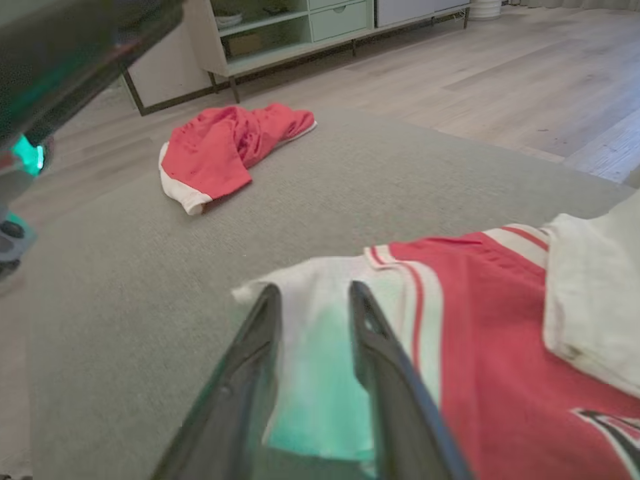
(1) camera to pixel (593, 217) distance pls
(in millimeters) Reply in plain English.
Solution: From the lens, pixel (593, 217) is about 241 millimeters away.
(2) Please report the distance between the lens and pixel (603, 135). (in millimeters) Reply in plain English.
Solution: The camera sees pixel (603, 135) at a depth of 1092 millimeters.
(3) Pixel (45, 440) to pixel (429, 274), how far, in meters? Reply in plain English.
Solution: The actual distance between pixel (45, 440) and pixel (429, 274) is close to 0.241 meters.
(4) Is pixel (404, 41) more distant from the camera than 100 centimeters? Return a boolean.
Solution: true
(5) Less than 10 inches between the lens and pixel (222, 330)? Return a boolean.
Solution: true
